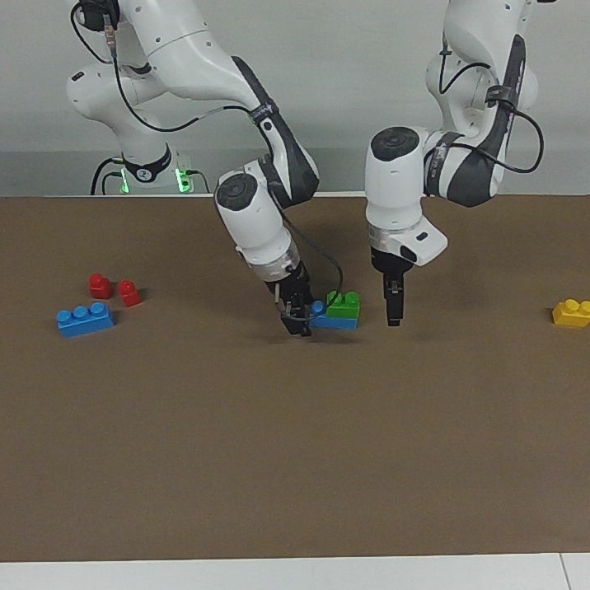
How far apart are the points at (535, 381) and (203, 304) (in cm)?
66.9
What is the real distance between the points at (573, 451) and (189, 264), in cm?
83.4
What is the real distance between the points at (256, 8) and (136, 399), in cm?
118.9
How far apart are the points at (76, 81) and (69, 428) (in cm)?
70.0
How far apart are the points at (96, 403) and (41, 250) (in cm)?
42.0
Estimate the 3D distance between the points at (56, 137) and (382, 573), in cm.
176.5
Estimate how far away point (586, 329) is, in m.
1.026
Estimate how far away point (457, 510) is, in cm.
82.8
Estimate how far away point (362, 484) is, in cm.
84.9
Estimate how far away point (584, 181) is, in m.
2.119
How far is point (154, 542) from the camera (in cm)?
78.9
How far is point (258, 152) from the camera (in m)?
0.855
